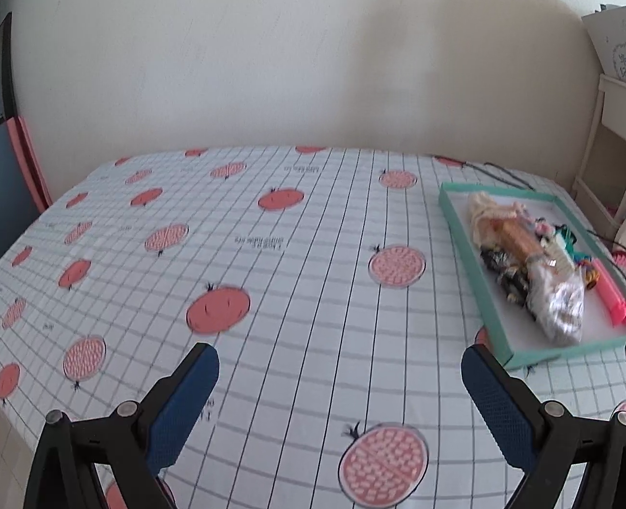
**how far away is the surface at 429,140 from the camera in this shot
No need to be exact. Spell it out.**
Sixty centimetres

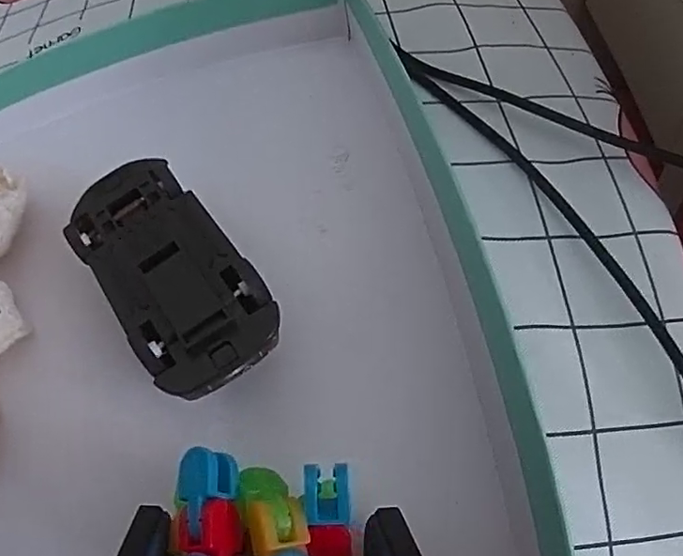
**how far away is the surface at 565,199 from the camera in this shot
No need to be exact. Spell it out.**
Seventeen centimetres

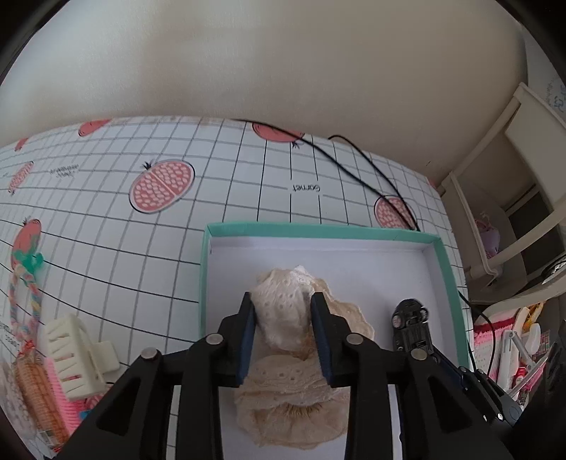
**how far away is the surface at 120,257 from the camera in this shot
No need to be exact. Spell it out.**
Fourteen centimetres

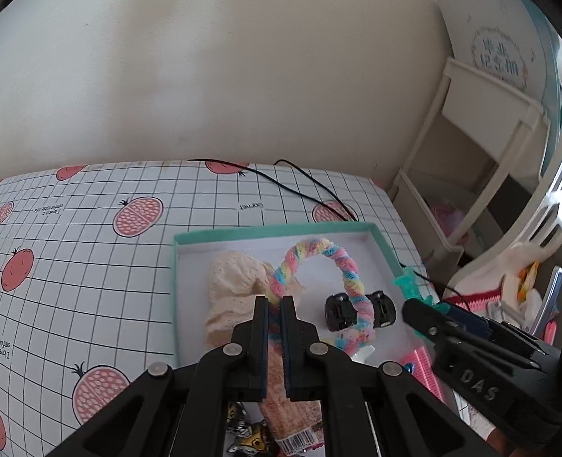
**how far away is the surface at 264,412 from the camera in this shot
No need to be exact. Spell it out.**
Eleven centimetres

